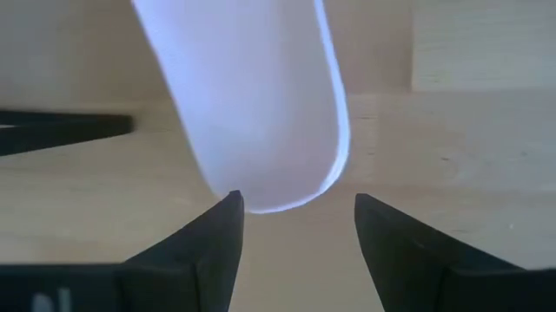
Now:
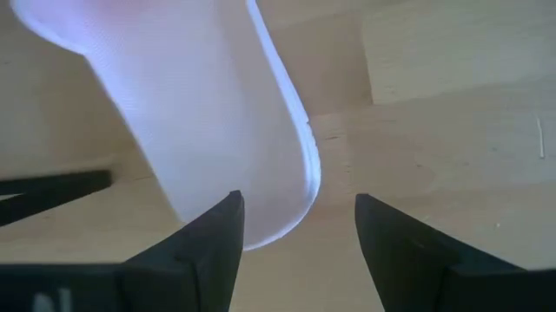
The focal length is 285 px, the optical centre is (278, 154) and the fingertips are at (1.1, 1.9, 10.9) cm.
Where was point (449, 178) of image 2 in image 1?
[471, 174]
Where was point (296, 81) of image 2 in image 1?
[339, 56]
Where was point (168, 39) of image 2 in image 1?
out of view
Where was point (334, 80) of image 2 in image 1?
[378, 61]
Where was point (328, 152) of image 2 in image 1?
[358, 131]
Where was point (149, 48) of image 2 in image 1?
out of view
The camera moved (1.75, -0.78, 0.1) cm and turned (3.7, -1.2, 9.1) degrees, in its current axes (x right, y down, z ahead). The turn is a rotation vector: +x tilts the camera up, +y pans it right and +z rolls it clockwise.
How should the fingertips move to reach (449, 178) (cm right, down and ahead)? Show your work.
Same point in image 1: (471, 174)
Lens distortion: small
Without the rotation = (471, 174) rotated by (-3.7, 1.2, -9.1) degrees = (483, 161)
Disparity in x = 483 - 449 = 34 px
Pixels from centre = 483 - 278 = 205 px
Depth = (focal length × move right - pixels from centre × move ahead) / disparity = (285 × 1.75 - 205 × 0.1) / 34 = (498.75 - 20.5) / 34 = 478.25 / 34 = 14.1 cm
Right of the camera = (x - centre x) × depth / focal length = (449 - 278) × 14.1 / 285 = 8.5 cm
Down from the camera = (y - centre y) × depth / focal length = (178 - 154) × 14.1 / 285 = 1.2 cm
From the fingertips = (right, down, depth) - fingertips = (8.5, 1.2, 14.1) - (1.1, 1.9, 10.9) = (7.4, -0.7, 3.2) cm
Between the fingers? no
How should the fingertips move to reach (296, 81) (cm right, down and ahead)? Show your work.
Same point in image 1: (339, 56)
Lens distortion: small
Without the rotation = (339, 56) rotated by (-3.7, 1.2, -9.1) degrees = (329, 67)
Disparity in x = 329 - 296 = 33 px
Pixels from centre = 329 - 278 = 51 px
Depth = (focal length × move right - pixels from centre × move ahead) / disparity = (285 × 1.75 - 51 × 0.1) / 33 = (498.75 - 5.1) / 33 = 493.65 / 33 = 15.0 cm
Right of the camera = (x - centre x) × depth / focal length = (296 - 278) × 15.0 / 285 = 0.9 cm
Down from the camera = (y - centre y) × depth / focal length = (81 - 154) × 15.0 / 285 = -3.8 cm
From the fingertips = (right, down, depth) - fingertips = (0.9, -3.8, 15.0) - (1.1, 1.9, 10.9) = (-0.2, -5.7, 4.1) cm
Between the fingers? no
